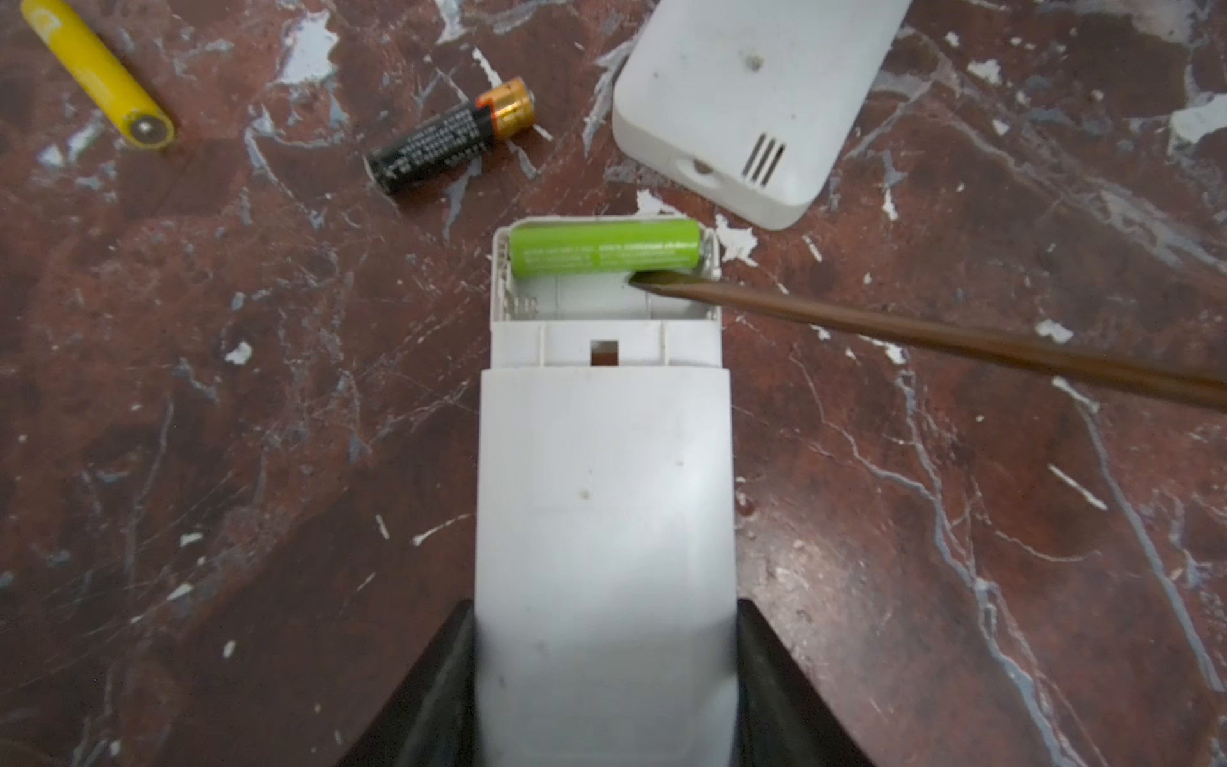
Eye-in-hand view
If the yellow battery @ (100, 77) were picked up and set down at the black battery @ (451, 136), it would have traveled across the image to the right.
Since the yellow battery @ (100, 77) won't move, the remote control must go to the left in the image to meet it.
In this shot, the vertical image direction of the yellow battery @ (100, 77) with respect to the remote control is up.
